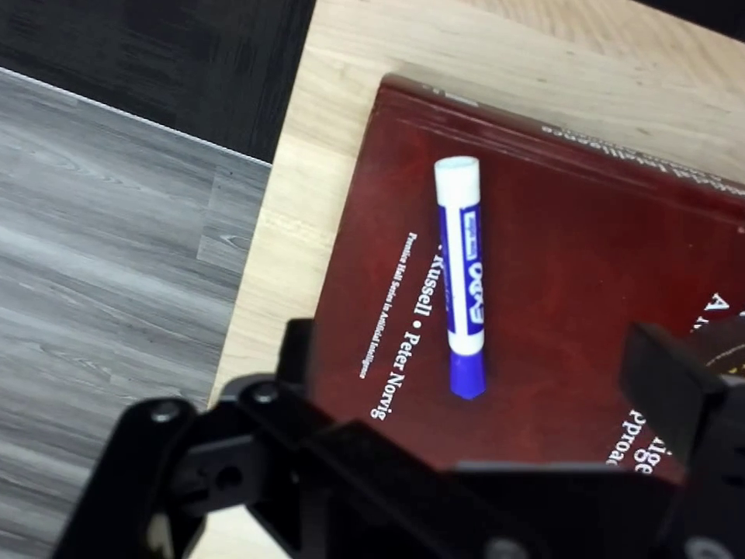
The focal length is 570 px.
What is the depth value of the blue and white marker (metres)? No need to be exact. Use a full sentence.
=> The blue and white marker has a depth from the camera of 0.24 m.
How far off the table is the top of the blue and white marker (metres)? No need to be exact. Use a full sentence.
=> The top of the blue and white marker is 0.05 m above the table.
